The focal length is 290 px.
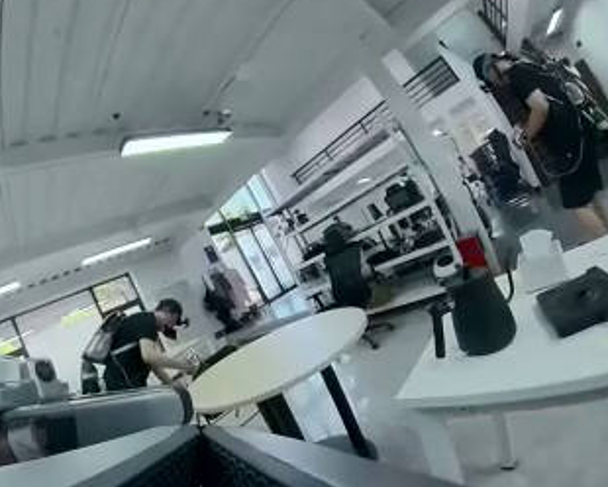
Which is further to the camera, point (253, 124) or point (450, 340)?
point (253, 124)

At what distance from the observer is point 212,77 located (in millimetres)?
2406

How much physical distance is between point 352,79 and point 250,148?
5.304ft

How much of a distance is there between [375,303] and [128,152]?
2.902m

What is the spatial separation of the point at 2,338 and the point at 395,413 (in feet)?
18.279

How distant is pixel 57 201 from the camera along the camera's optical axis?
242.2cm

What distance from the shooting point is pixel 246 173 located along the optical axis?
462.5 centimetres

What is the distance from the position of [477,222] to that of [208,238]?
4122 millimetres

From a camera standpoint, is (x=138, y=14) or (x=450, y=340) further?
(x=138, y=14)

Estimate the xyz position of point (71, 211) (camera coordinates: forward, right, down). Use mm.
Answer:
(2740, -2655, -453)

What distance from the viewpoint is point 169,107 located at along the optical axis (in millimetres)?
2386

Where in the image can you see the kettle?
(481, 319)

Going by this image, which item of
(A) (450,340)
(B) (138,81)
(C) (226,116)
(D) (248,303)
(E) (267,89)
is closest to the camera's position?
(A) (450,340)

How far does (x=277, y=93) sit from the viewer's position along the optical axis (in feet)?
10.702

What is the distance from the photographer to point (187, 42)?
73.61 inches

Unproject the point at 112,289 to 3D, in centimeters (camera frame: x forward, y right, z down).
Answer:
(415.1, -312.7, 74.4)

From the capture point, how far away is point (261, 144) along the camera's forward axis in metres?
4.145

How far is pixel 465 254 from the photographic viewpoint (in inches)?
113.43
